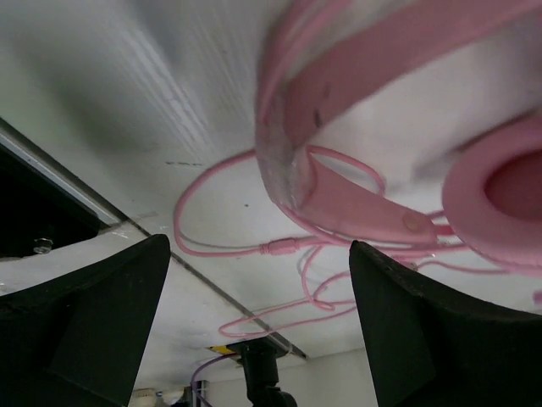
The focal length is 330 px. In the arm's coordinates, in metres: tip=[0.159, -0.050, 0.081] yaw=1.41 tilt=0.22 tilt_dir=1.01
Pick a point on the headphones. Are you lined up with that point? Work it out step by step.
Headphones: pixel (492, 191)
Where the gripper would land: (235, 135)
Gap right in the image ≈ 0.151 m
Gap up in the image ≈ -0.030 m
Image right, in the arm's axes = (cos(yaw), sin(yaw)) = (cos(1.41), sin(1.41)) = (0.160, 0.987)
Image up, in the arm's axes = (-sin(yaw), cos(yaw)) = (-0.987, 0.160)
Move = gap right × image right + gap up × image up = 0.151 × (0.160, 0.987) + (-0.030) × (-0.987, 0.160) = (0.054, 0.144) m
New position = tip + move = (0.159, -0.050) + (0.054, 0.144) = (0.213, 0.094) m
Distance to move = √(0.054² + 0.144²) = 0.154 m
Lined up (within 0.02 m)? 0.154 ≥ 0.02, so no
